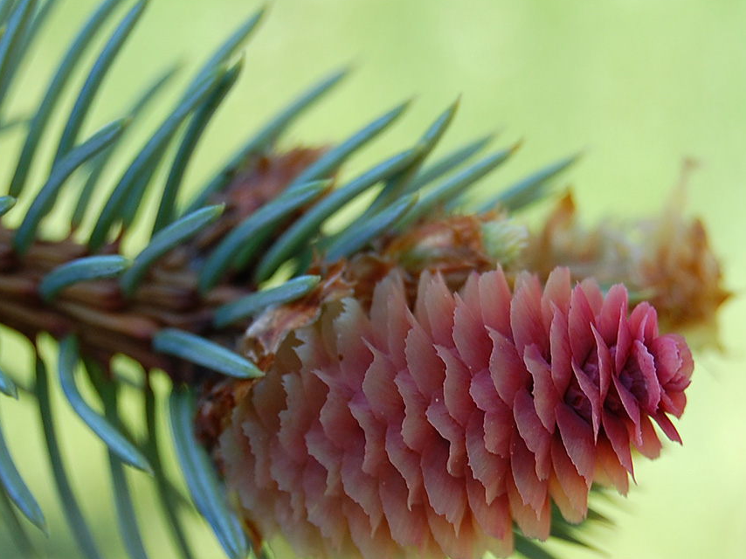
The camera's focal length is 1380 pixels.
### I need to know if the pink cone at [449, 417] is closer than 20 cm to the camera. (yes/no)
Yes.

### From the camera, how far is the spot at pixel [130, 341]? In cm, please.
Approximately 12 cm.

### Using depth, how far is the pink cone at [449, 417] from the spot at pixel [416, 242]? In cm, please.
Approximately 2 cm.

